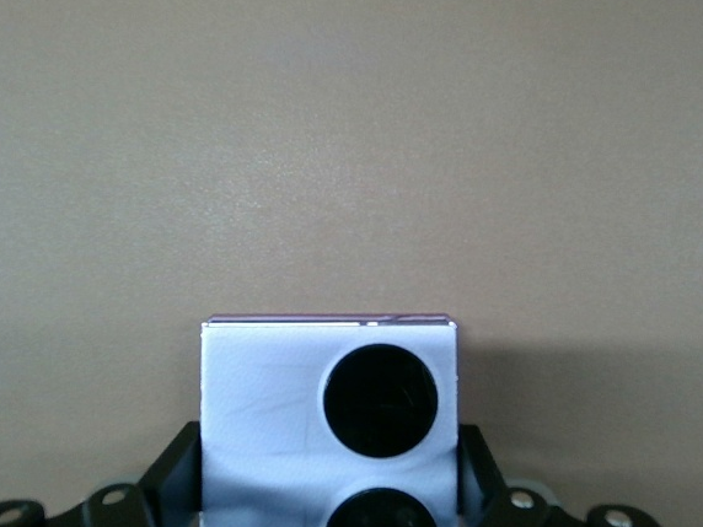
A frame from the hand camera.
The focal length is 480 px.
Need depth of the spot at (671, 257) from the camera. In millimeters, please. Format: JSON
=> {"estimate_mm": 150}
how far away is the spot at (460, 175) from the camera in this shot
In millimeters, please. Format: JSON
=> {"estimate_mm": 157}
how far away is the spot at (339, 149) from the lilac phone @ (327, 439)
In millimeters, please. Format: JSON
=> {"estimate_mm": 92}
please estimate depth for the lilac phone @ (327, 439)
In millimeters, please. Format: JSON
=> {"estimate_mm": 131}
What depth would a depth sensor at the camera report for the spot at (476, 284)? In millimeters, please. Format: JSON
=> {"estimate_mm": 154}
Depth to the spot at (326, 448), please. In millimeters, please. Format: JSON
=> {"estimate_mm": 131}
